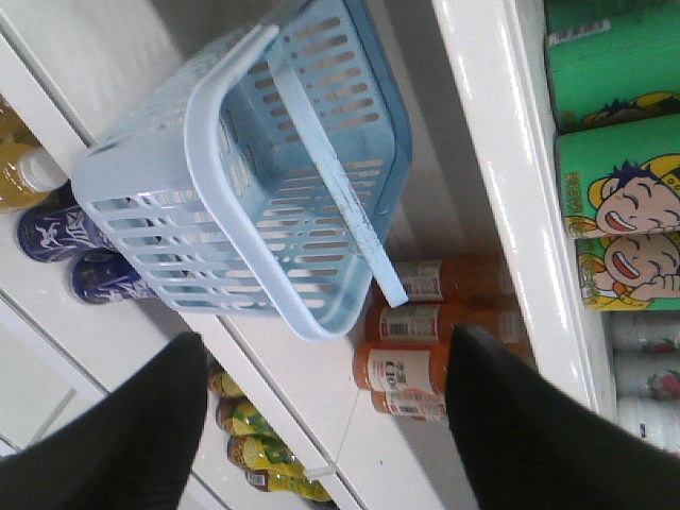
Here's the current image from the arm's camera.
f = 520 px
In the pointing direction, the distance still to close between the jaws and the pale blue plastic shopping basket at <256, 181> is 16.9 inches.
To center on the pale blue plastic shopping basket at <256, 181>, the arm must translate left.
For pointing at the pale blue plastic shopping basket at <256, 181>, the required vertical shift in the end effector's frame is down.
